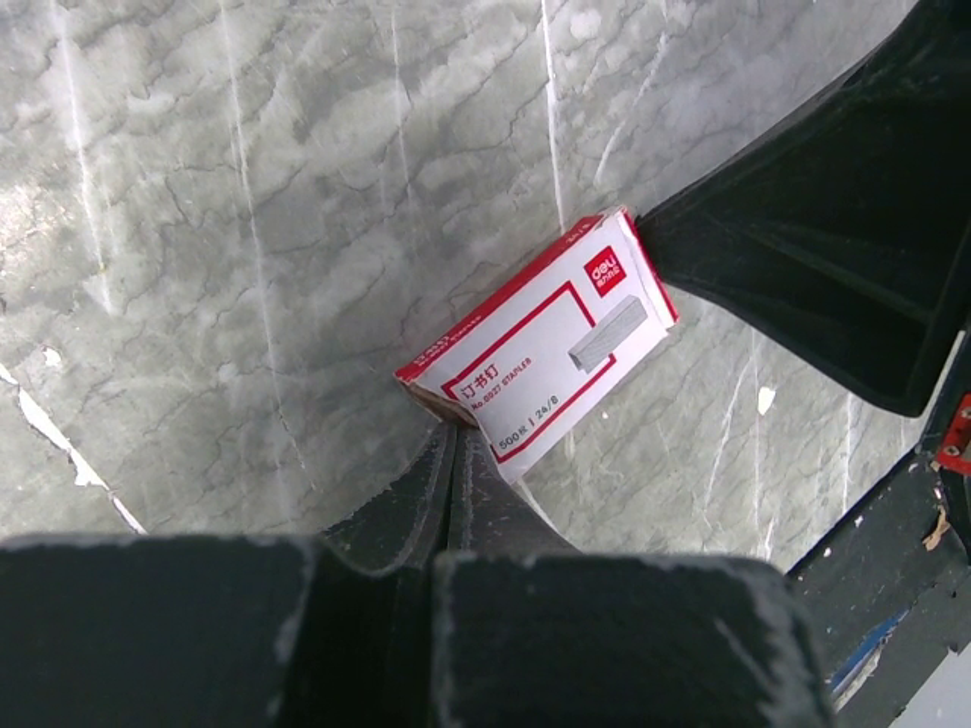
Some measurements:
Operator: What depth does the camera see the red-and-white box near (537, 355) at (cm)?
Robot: about 14.6 cm
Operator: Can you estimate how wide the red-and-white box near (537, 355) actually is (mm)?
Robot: about 39 mm
